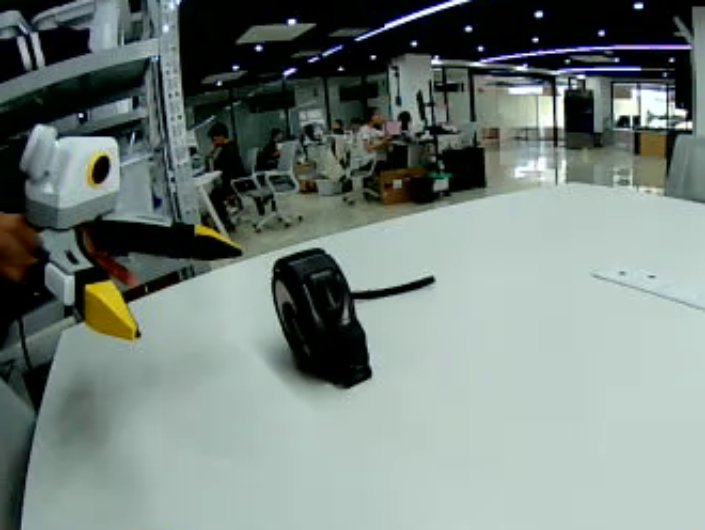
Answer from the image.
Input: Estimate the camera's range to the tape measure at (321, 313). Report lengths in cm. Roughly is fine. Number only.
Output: 32
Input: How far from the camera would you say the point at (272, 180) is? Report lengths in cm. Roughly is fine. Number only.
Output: 499
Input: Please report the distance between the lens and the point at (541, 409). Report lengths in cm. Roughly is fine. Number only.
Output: 25
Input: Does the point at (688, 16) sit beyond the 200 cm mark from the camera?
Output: yep
